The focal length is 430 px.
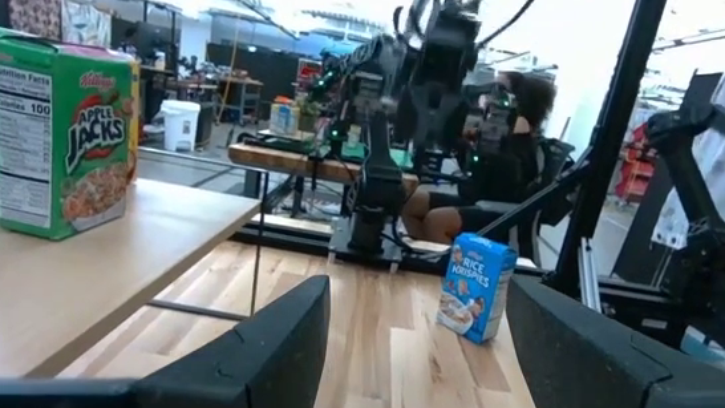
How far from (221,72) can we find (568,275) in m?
5.15

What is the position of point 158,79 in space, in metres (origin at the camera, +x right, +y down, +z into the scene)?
(-2.371, -1.452, 5.177)

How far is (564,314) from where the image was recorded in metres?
0.08

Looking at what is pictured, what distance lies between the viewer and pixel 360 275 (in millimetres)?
695

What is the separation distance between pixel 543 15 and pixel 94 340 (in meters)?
5.18

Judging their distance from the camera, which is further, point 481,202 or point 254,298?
point 481,202

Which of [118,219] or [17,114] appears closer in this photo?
[17,114]

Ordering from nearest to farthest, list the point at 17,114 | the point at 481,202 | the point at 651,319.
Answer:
the point at 17,114 → the point at 651,319 → the point at 481,202

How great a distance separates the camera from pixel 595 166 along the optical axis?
0.69 meters

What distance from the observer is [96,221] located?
0.33 meters

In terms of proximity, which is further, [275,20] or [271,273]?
[275,20]

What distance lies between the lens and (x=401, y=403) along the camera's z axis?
16.01 inches

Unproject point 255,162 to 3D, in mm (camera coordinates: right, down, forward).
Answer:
(-417, -160, 1721)

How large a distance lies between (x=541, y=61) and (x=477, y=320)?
472.4 centimetres

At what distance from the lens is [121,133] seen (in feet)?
1.11

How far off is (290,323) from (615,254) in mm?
4001

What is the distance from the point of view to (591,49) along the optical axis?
13.801 ft

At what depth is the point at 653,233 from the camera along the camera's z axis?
10.763 ft

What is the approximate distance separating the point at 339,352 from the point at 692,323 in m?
0.69

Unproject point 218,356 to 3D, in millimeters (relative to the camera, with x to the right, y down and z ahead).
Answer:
(-21, 23, 64)

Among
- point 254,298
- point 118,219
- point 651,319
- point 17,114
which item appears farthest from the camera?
point 651,319

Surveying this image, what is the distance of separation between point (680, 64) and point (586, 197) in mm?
4174

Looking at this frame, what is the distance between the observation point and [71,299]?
227 millimetres
